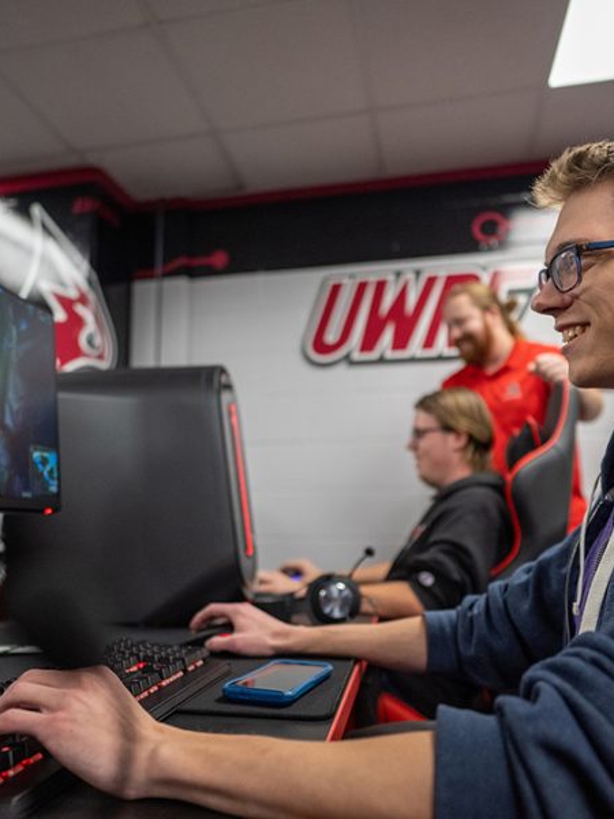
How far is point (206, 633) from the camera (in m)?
1.06
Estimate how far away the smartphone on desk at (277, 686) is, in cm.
74.6
